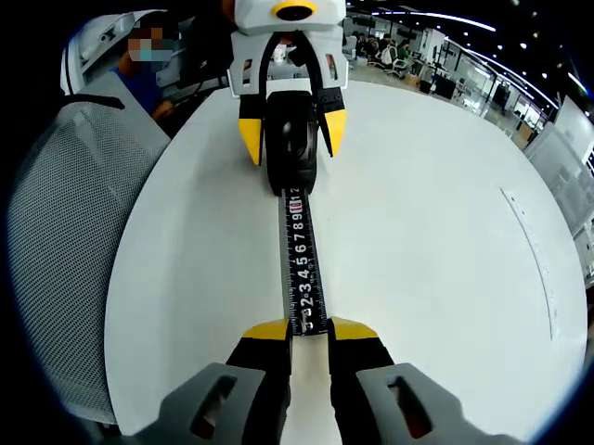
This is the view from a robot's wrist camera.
- width of the tape measure at 308,317: 2 cm.
